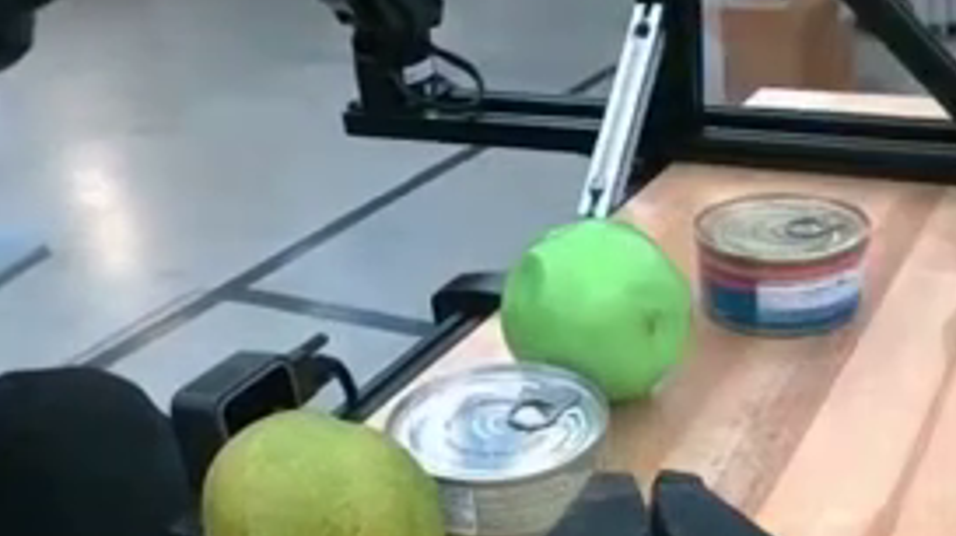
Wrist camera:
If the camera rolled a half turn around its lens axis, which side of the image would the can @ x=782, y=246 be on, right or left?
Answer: Left.
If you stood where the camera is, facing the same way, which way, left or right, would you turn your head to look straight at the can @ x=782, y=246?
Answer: Right.
